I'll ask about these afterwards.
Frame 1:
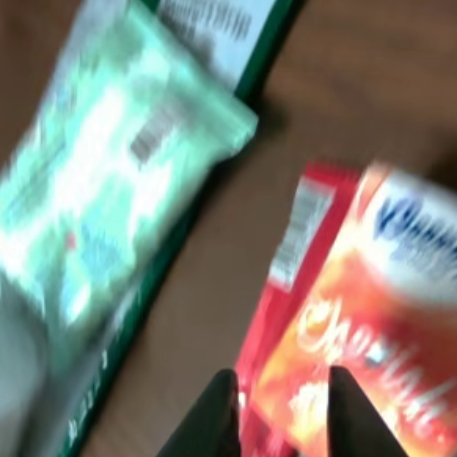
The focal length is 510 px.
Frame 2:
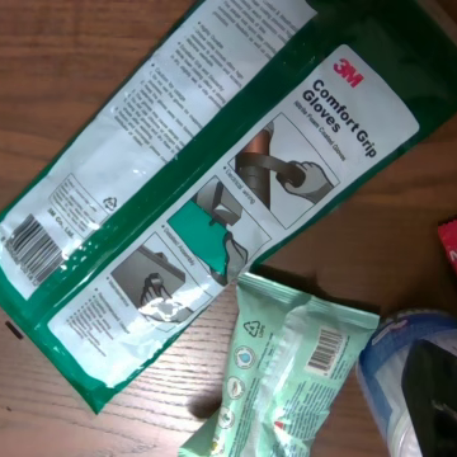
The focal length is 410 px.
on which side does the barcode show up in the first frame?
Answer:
right
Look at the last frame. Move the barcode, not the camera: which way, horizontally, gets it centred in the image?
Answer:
right
